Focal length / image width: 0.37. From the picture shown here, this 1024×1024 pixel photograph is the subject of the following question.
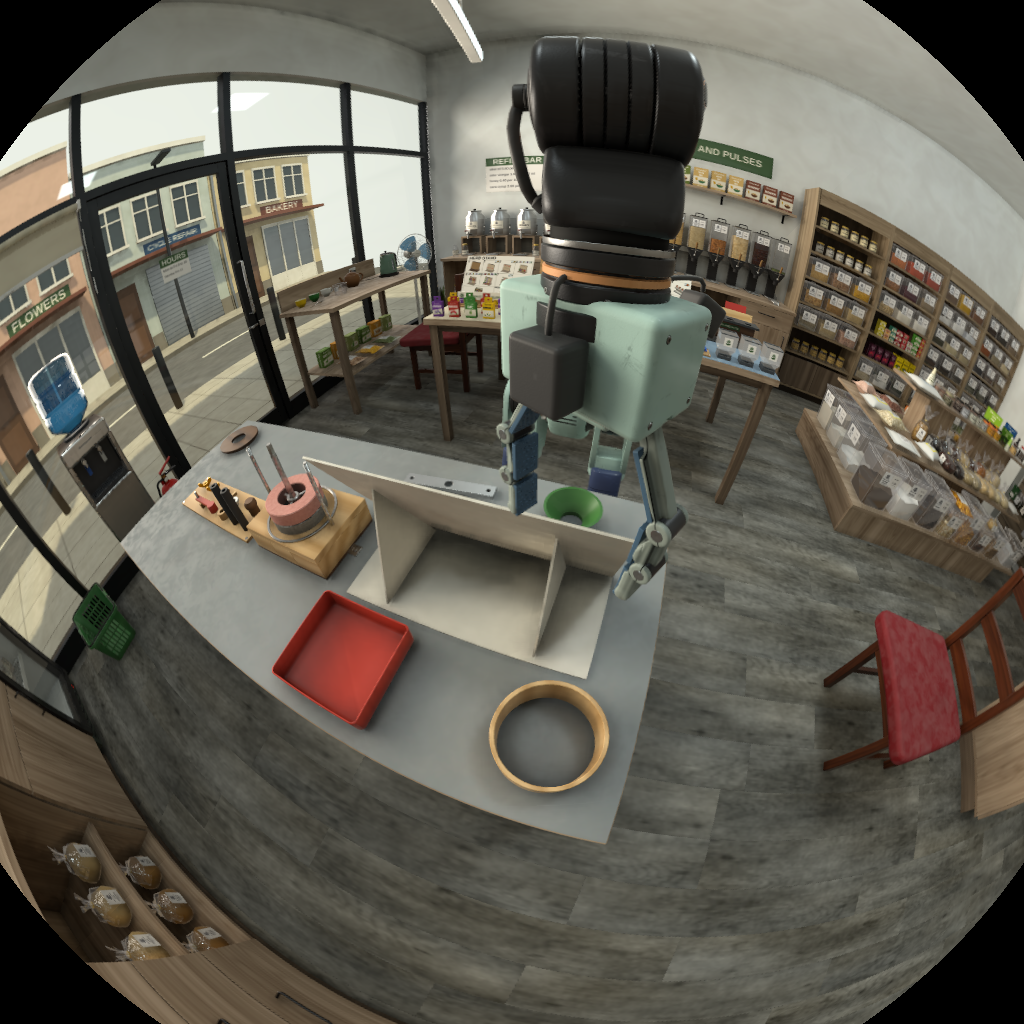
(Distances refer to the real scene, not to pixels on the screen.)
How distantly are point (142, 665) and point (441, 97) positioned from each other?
548.8 cm

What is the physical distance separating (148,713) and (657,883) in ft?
7.144

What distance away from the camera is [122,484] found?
114.6 centimetres

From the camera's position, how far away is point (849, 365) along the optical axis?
99.30 inches

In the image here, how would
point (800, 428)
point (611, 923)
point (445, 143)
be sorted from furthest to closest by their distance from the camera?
point (445, 143) → point (800, 428) → point (611, 923)

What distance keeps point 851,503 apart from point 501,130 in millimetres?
4493

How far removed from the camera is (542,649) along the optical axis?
52.9cm

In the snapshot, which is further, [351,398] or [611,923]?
[351,398]

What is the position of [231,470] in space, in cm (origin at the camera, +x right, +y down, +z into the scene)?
(-80.6, -11.9, 86.1)

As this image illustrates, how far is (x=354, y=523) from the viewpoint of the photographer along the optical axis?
26.06 inches

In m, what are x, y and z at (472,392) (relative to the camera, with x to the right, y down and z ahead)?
(-0.303, -0.916, 2.760)

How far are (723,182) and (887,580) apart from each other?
351.0 cm

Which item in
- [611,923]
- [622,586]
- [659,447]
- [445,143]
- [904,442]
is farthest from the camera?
[445,143]

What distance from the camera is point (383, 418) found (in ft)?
8.296

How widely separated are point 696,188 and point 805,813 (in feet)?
14.334

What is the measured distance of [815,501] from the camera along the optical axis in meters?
1.897

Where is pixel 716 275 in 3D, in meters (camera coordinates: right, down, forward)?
(2.063, -2.386, 2.853)

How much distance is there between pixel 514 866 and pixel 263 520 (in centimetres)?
119.6

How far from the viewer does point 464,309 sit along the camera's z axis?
181.7 cm

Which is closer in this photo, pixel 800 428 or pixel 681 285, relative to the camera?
pixel 681 285

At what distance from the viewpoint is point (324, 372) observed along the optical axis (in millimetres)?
2470

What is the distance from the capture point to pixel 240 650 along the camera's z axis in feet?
1.648

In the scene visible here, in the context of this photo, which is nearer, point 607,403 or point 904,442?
point 607,403
